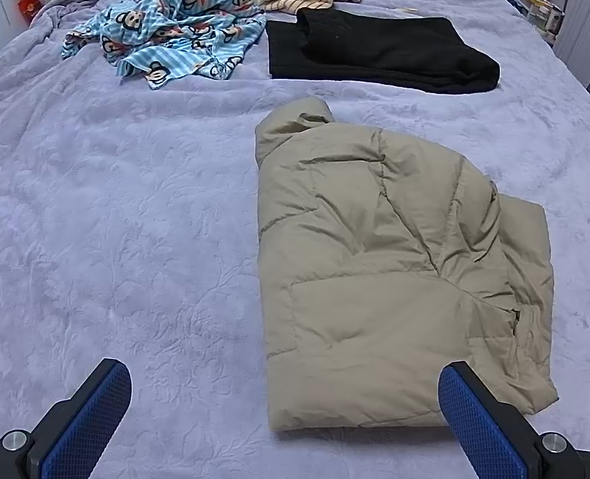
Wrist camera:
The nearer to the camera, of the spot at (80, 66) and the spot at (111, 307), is the spot at (111, 307).
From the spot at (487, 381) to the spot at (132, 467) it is 0.338m.
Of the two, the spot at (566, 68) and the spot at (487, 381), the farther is the spot at (566, 68).
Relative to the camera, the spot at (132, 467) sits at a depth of 0.288m.
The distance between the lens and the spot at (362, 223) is 0.326m.
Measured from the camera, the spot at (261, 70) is 0.651m away.
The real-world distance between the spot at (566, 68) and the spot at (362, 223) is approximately 1.001m.
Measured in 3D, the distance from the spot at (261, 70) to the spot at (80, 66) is 0.428m.
